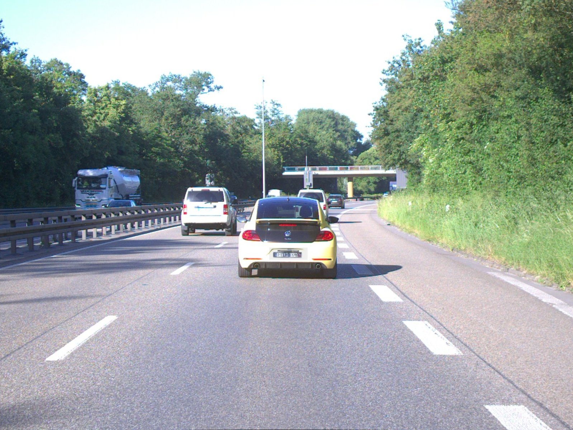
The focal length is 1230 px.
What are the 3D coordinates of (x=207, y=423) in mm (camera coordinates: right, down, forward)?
(-529, 1381, 8207)

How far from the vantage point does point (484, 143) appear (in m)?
51.4

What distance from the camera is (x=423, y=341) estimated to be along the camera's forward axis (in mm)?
12797

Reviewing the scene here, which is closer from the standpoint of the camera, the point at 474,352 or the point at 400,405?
the point at 400,405

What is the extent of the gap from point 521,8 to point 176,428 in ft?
111

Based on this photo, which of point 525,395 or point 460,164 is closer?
point 525,395

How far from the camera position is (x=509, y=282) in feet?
70.3

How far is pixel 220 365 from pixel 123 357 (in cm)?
107

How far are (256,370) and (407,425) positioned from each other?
2465 millimetres

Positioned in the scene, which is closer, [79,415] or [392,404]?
[79,415]

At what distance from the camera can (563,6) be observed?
38426 mm

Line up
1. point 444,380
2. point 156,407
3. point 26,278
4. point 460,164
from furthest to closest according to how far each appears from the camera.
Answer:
point 460,164
point 26,278
point 444,380
point 156,407

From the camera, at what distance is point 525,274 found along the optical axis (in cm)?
2394

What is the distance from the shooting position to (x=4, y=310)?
50.8 ft

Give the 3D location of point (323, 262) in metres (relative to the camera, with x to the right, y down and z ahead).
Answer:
(0.62, 0.78, 20.48)

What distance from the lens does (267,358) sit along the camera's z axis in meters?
11.4

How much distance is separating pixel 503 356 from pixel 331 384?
2554mm

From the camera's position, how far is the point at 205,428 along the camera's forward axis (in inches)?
314

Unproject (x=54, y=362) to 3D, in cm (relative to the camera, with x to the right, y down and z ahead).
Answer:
(-204, 129, 1081)

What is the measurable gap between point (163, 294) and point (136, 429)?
10.2 metres

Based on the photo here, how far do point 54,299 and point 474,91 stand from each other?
3264 centimetres

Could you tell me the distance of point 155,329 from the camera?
13487 mm

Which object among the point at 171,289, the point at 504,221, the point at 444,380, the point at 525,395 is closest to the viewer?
the point at 525,395
